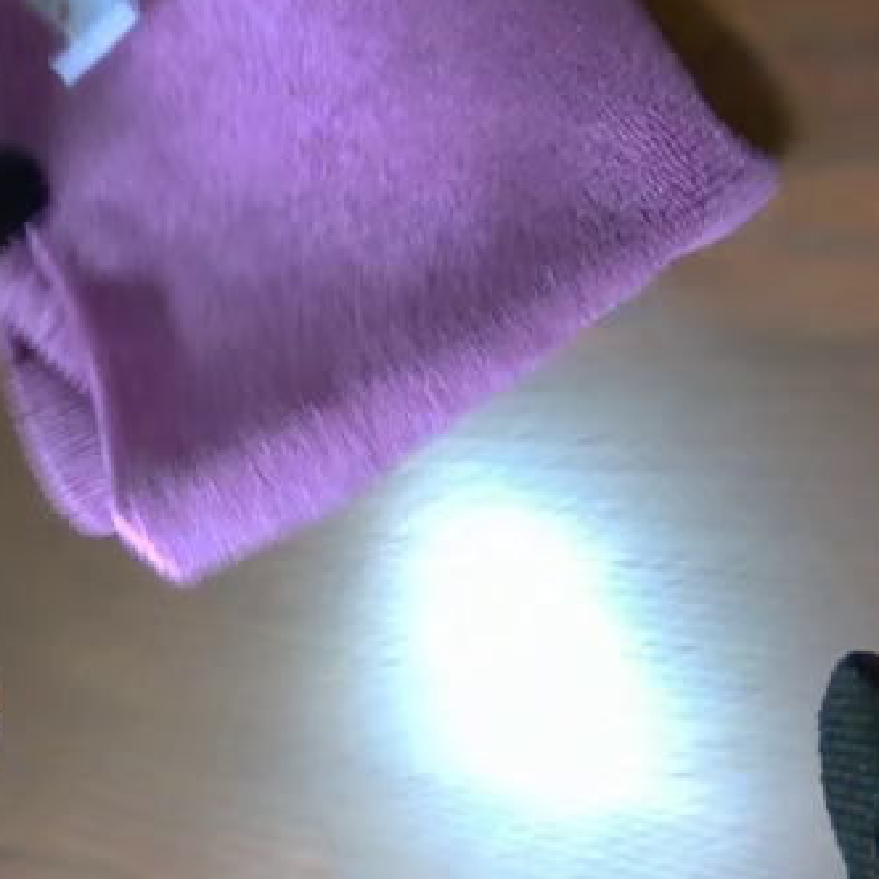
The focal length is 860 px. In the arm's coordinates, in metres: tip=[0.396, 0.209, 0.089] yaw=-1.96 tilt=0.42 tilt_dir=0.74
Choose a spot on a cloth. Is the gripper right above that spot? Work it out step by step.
Cloth: pixel (387, 154)
Where the gripper would land: (577, 457)
Error right in the image ≈ -0.039 m
Error up in the image ≈ 0.062 m
Image right, in the arm's axes = (cos(yaw), sin(yaw)) = (cos(-1.96), sin(-1.96)) = (-0.379, -0.925)
Image up, in the arm's axes = (-sin(yaw), cos(yaw)) = (0.925, -0.379)
Move = error right × image right + error up × image up = -0.039 × (-0.379, -0.925) + 0.062 × (0.925, -0.379) = (0.072, 0.013) m
Target = tip + move = (0.396, 0.209) + (0.072, 0.013) = (0.468, 0.222) m
Length of the move = √(0.072² + 0.013²) = 0.073 m
Lined up (within 0.02 m)? 0.073 ≥ 0.02, so no
